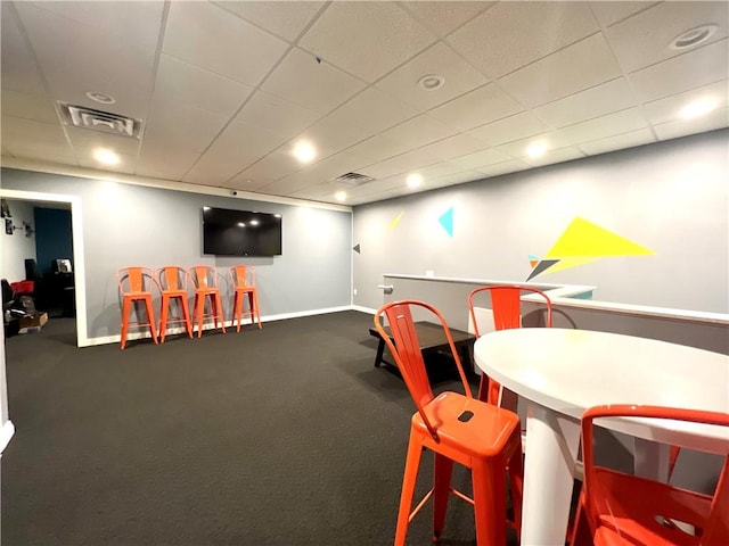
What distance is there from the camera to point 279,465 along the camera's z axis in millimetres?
1750

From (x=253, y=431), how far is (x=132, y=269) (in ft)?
11.3

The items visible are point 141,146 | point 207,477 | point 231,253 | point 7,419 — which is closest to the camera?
point 207,477

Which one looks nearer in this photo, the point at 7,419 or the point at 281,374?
the point at 7,419

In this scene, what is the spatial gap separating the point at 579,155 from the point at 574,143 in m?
0.46

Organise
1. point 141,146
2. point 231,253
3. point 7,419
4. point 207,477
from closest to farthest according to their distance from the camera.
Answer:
point 207,477, point 7,419, point 141,146, point 231,253

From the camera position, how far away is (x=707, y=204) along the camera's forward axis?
269 cm

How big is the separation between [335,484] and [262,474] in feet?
1.41

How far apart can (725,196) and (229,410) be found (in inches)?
185

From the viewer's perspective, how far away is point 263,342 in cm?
426

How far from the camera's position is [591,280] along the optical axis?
3.39 meters

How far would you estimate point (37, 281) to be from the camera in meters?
6.41

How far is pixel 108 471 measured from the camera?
5.57 feet

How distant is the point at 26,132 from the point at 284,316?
163 inches

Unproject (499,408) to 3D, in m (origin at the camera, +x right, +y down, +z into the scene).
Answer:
(0.53, 0.54, 1.15)

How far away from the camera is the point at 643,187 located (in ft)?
9.94

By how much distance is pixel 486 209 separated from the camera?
438cm

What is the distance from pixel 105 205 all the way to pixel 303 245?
3.12 metres

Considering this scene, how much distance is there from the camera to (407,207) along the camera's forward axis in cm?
564

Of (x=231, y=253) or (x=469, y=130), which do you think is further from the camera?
(x=231, y=253)

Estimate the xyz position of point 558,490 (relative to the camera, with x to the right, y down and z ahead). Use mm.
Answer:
(526, 591, 792)

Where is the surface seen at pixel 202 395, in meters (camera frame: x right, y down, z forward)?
(-1.46, 1.10, 2.63)

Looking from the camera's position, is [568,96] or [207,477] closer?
[207,477]
